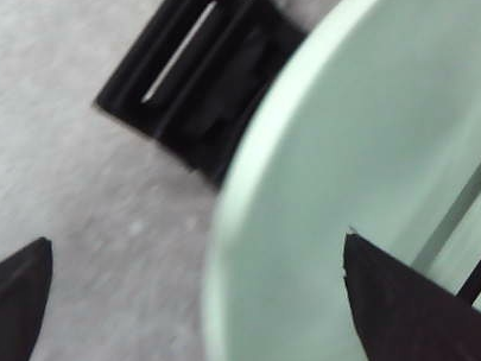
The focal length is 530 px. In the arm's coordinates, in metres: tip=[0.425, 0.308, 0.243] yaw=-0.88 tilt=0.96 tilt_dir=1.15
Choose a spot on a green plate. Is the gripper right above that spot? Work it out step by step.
Green plate: at (441, 55)
Going straight down, the gripper lands at: (319, 300)
Offset right in the picture ≈ 0.054 m
Offset up in the picture ≈ 0.078 m
Picture right, in the arm's axes = (cos(yaw), sin(yaw)) = (cos(-0.88), sin(-0.88)) = (0.637, -0.771)
Picture up, in the arm's axes = (-sin(yaw), cos(yaw)) = (0.771, 0.637)
Move = offset right × picture right + offset up × picture up = 0.054 × (0.637, -0.771) + 0.078 × (0.771, 0.637) = (0.095, 0.008) m
Goal = tip + move = (0.425, 0.308) + (0.095, 0.008) = (0.520, 0.316) m
Distance to move = √(0.095² + 0.008²) = 0.095 m
Lined up (within 0.02 m)? 0.095 ≥ 0.02, so no
